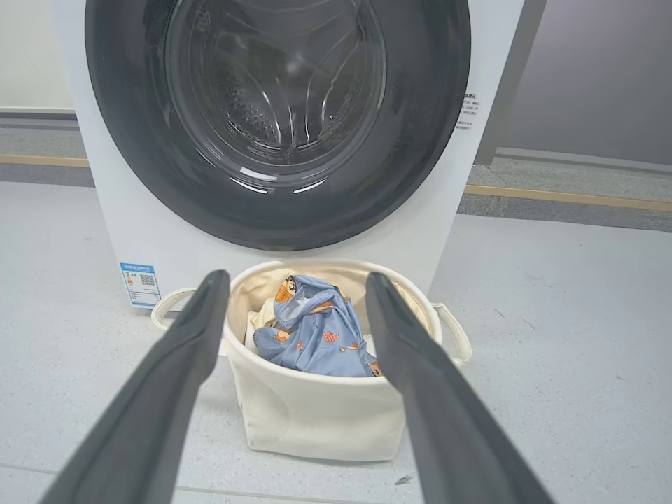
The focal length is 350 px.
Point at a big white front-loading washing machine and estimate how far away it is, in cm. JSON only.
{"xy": [280, 123], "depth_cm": 52.9}
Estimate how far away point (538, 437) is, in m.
0.573
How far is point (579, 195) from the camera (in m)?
1.216
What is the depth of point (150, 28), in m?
0.429
